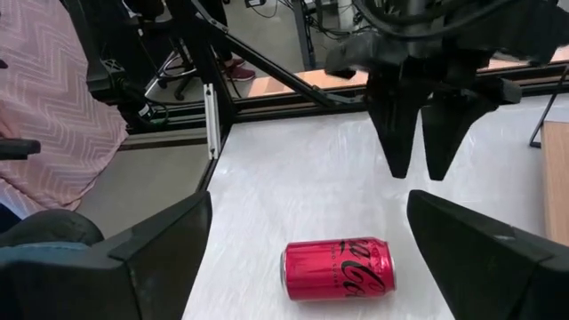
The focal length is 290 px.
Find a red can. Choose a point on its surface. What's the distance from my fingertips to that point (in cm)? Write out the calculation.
Where the fingertips would meet: pixel (310, 209), depth ≈ 10.9 cm
Red can: pixel (332, 269), depth ≈ 31.1 cm
Ahead = object depth - fingertip depth = 31.1 - 10.9 = 20.2 cm
Right of the fingertips ≈ 4.3 cm
Down from the fingertips ≈ 9.9 cm
Total distance = √(ahead² + right² + down²) = √(20.2² + 4.3² + 9.9²) = 22.9 cm
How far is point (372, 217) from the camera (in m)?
0.413
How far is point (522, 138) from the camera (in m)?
0.443
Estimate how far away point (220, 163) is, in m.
0.574
